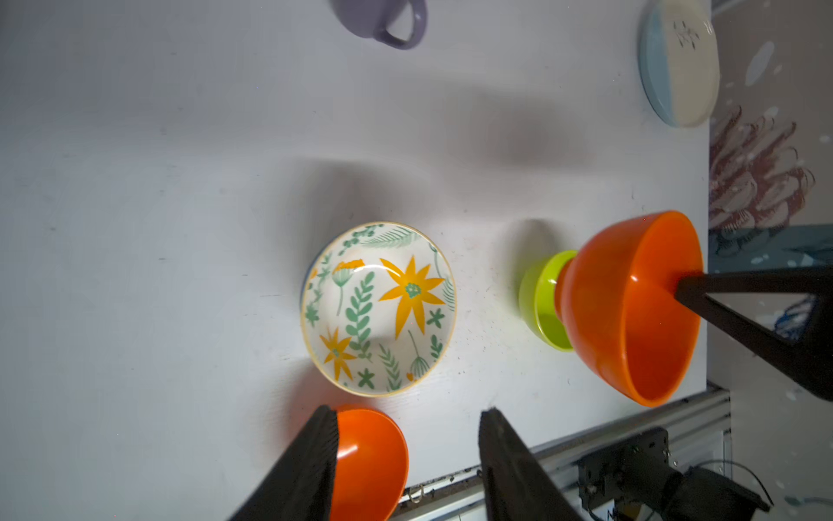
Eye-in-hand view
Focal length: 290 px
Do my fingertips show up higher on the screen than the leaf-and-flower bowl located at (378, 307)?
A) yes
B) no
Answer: B)
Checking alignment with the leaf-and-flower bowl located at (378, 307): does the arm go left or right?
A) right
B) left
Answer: B)
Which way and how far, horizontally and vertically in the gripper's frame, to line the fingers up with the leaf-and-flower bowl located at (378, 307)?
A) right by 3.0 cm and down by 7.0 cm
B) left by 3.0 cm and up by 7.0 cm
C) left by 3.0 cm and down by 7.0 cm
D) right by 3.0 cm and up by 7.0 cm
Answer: C)
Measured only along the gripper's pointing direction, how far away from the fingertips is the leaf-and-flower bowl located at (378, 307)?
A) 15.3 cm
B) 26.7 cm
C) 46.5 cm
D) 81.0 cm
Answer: A)
